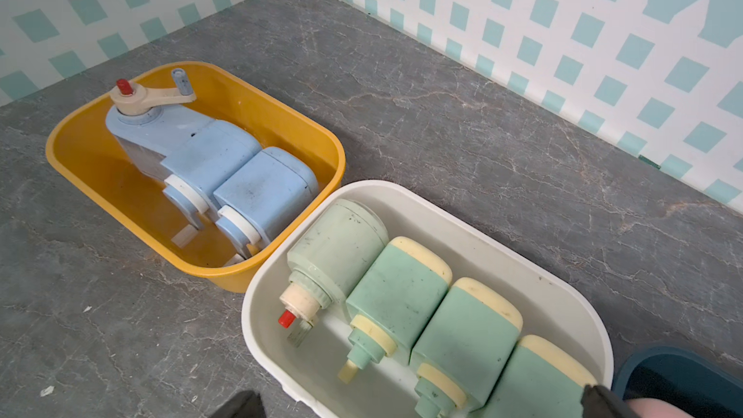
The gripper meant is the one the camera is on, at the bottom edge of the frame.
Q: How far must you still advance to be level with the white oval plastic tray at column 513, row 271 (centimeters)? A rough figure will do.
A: 16 cm from the fingertips.
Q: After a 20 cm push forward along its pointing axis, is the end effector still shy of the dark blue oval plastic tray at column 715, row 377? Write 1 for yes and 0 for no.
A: 0
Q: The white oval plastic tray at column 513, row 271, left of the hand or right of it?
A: Should be right.
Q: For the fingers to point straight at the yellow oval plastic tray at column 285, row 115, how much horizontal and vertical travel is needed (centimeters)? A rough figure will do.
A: Jog 14 cm left and 4 cm up.
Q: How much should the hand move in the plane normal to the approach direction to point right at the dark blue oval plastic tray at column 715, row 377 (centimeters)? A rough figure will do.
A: Go 20 cm right and 10 cm down.
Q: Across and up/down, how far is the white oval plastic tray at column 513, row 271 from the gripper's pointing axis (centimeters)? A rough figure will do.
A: It's 7 cm right and 6 cm down in the gripper's frame.
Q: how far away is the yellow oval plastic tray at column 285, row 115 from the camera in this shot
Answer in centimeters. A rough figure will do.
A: Its depth is about 32 cm.
